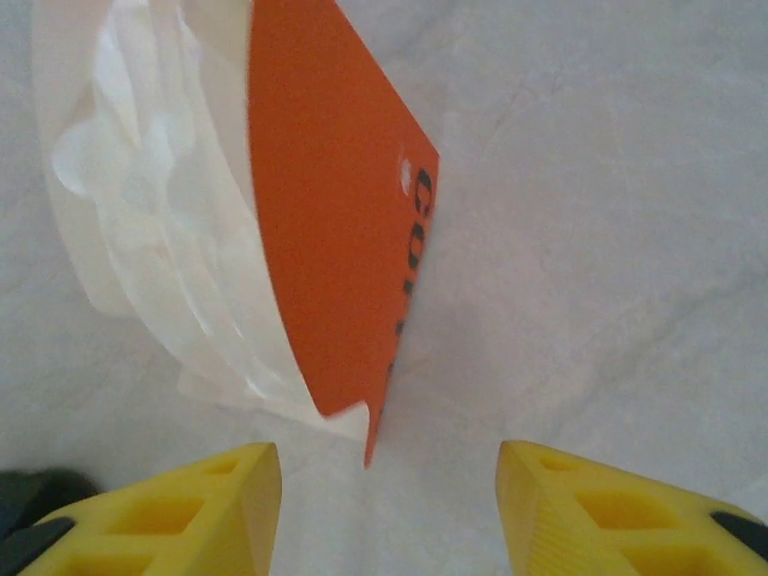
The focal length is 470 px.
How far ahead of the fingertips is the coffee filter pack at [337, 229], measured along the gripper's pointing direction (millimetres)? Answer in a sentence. Along where the gripper points, the separation between its tips and the coffee filter pack at [337, 229] is 35mm.
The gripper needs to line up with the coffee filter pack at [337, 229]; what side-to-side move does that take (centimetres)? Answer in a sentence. The lateral offset of the coffee filter pack at [337, 229] from the gripper fingertips is 1.1cm to the left.
